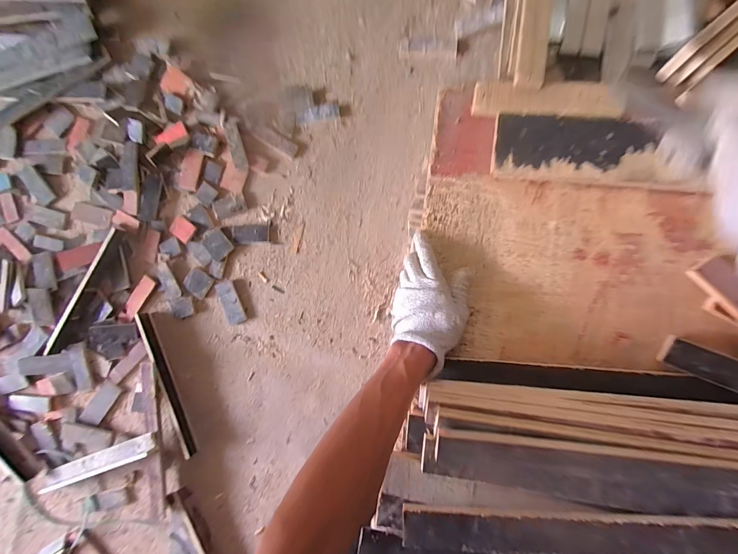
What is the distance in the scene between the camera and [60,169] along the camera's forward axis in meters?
1.339

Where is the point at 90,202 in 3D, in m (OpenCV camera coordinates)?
(-1.133, -0.301, 1.390)

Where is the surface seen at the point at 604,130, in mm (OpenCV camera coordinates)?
(315, -196, 457)

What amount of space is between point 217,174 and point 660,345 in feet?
4.292

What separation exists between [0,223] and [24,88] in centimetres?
53.8

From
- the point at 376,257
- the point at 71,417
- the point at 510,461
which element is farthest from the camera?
the point at 71,417

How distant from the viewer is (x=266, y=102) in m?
1.237

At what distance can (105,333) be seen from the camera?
1251 millimetres

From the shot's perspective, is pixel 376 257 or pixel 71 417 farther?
pixel 71 417

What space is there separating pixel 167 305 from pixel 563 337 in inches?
51.07

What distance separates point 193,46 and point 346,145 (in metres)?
0.673

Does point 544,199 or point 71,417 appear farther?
point 71,417

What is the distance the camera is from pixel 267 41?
1.245 meters

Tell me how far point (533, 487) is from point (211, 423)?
1139mm

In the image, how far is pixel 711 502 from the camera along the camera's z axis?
40.8 centimetres

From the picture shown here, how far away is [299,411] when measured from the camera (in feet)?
3.953

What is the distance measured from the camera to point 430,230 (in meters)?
0.514

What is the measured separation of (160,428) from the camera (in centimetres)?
119.9

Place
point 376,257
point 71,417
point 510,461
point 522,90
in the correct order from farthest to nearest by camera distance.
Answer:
point 71,417 > point 376,257 > point 522,90 > point 510,461

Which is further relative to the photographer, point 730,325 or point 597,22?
point 597,22

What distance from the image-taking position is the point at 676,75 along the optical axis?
46.1 centimetres

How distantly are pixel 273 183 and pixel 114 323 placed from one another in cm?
78.4

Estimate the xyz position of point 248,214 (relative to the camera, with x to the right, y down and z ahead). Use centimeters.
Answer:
(-44.3, -22.9, 125.6)
